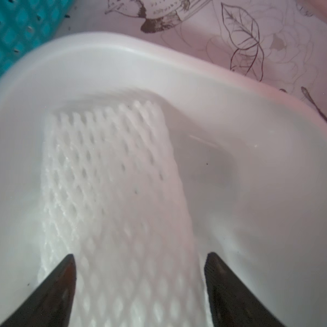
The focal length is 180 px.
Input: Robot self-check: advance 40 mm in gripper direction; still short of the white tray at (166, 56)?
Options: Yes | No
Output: No
